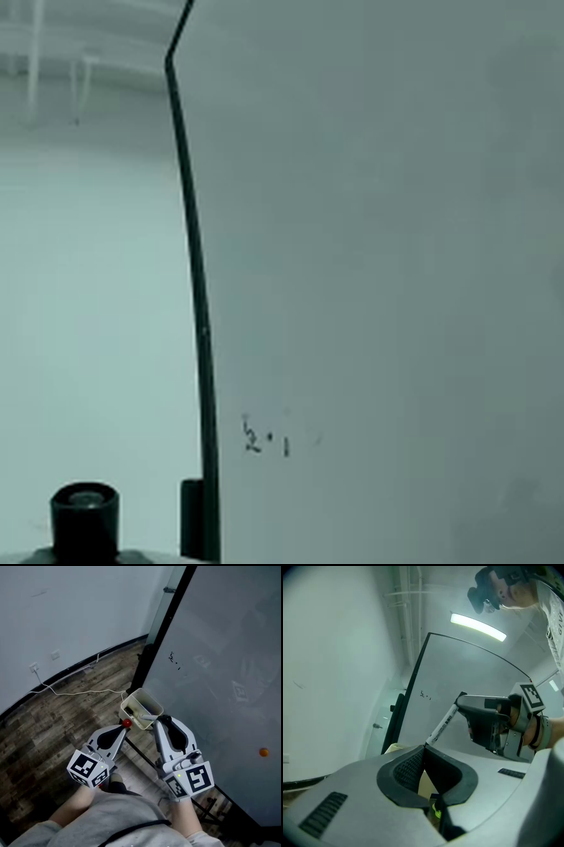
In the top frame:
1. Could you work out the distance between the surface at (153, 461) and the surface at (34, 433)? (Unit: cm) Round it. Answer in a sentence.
As the crow flies, the surface at (153, 461) to the surface at (34, 433) is 47 cm.
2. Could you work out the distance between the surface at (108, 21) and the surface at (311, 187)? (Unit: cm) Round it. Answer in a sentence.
As the crow flies, the surface at (108, 21) to the surface at (311, 187) is 265 cm.
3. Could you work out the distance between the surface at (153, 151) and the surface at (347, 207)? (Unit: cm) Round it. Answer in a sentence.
As the crow flies, the surface at (153, 151) to the surface at (347, 207) is 227 cm.
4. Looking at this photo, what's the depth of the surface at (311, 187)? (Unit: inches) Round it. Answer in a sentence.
Looking through the camera, the surface at (311, 187) is about 10 in away.
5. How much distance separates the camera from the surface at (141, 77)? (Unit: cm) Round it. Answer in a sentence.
From where the picture was taken, the surface at (141, 77) is about 250 cm away.
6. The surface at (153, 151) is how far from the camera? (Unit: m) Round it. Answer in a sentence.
The surface at (153, 151) has a depth from the camera of 2.23 m.
